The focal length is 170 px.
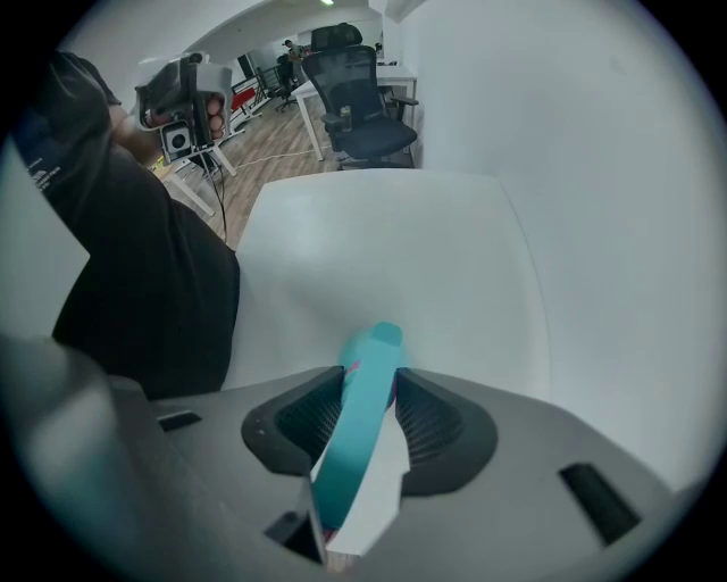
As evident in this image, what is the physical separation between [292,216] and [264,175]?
1.99 meters

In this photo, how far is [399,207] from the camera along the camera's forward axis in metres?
0.31

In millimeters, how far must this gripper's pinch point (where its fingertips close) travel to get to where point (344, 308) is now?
153

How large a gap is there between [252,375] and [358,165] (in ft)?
5.44

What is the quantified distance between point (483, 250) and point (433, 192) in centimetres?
15.6

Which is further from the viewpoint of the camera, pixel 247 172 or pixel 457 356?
pixel 247 172

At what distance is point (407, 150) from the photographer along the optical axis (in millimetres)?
1346

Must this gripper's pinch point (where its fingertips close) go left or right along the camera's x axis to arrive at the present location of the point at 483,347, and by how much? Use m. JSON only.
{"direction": "right", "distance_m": 0.177}

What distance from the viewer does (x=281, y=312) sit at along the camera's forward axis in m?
0.26

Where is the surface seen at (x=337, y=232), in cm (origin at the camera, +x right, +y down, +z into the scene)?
(-5.5, -9.7, 30.2)

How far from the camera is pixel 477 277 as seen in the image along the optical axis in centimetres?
25.0

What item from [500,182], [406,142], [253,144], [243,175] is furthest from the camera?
[253,144]

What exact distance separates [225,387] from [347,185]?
0.47m

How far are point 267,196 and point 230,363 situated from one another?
0.38 m

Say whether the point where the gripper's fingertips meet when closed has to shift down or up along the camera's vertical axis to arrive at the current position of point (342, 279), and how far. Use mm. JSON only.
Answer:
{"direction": "up", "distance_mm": 63}

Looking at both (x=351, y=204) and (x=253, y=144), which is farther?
(x=253, y=144)

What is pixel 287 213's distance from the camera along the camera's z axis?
0.33 meters

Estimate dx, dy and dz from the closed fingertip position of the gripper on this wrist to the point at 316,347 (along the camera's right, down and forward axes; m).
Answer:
(-0.070, 0.039, 0.134)

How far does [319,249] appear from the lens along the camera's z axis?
294 mm

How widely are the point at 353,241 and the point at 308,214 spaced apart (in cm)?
12.3

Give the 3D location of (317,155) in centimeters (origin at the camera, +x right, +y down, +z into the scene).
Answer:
(-52.3, -135.3, 148.3)

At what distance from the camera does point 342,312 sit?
254 mm

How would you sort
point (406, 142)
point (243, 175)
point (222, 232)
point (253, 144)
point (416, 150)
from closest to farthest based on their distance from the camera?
point (406, 142) < point (416, 150) < point (222, 232) < point (243, 175) < point (253, 144)

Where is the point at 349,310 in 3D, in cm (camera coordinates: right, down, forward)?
(-2.8, 3.8, 25.4)

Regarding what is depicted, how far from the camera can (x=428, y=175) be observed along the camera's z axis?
1.099 feet

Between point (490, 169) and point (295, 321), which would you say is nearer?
point (295, 321)

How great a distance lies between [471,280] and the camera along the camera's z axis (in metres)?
0.25
